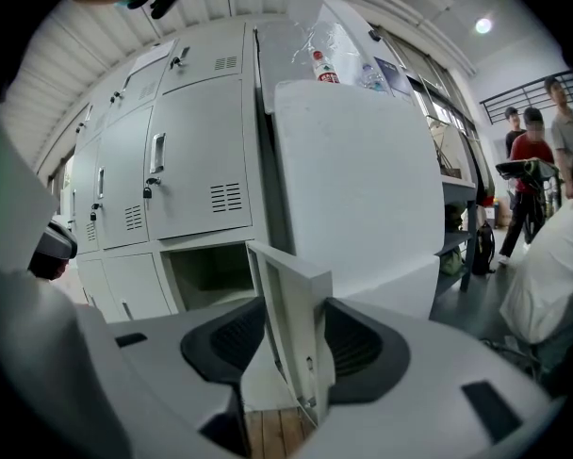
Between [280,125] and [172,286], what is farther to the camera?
[172,286]

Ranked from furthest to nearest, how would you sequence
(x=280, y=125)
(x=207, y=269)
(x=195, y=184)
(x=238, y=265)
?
1. (x=238, y=265)
2. (x=207, y=269)
3. (x=195, y=184)
4. (x=280, y=125)

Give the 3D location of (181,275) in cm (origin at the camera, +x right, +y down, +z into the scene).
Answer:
(-32.7, 14.3, 37.5)

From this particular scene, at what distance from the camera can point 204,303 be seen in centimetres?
41.7

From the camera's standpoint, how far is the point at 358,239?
0.967ft

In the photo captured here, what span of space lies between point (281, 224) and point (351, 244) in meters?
0.173

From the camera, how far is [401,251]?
31.2cm

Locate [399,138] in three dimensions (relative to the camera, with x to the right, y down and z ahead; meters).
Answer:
(0.298, -0.245, 0.279)

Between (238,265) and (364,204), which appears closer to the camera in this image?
(364,204)

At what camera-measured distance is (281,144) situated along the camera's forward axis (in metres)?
0.276

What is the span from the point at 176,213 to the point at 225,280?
1.324 feet

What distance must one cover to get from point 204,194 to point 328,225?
28.7 centimetres

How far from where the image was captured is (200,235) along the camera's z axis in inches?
12.17

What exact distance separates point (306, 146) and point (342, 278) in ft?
0.971

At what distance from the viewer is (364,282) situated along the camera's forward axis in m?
0.310

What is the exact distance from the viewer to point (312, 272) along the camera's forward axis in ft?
0.355

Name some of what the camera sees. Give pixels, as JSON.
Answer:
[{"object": "pale grey metal locker door", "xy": [289, 318]}]

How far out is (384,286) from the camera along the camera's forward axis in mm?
311
